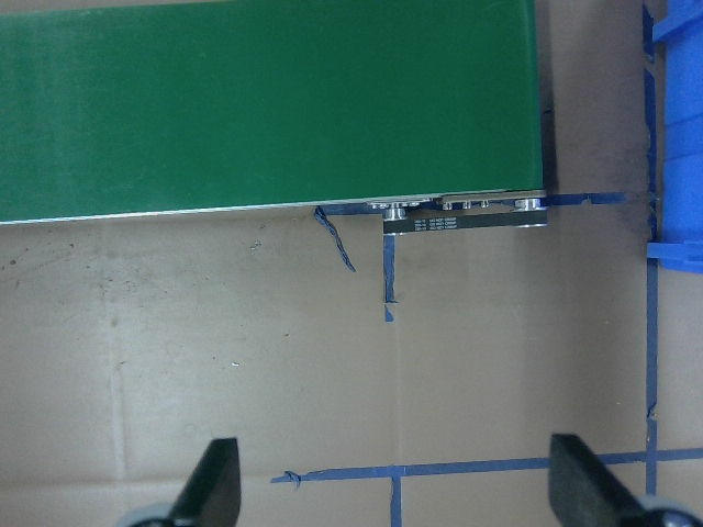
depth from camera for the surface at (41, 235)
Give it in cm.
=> ~44.6 centimetres
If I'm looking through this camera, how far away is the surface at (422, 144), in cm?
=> ~38.1 centimetres
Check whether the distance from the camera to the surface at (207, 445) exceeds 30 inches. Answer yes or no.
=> No
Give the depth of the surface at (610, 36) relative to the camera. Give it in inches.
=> ~17.7 inches
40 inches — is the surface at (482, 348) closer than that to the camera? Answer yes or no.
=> Yes
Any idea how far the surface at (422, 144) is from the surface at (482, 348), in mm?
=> ~196 millimetres
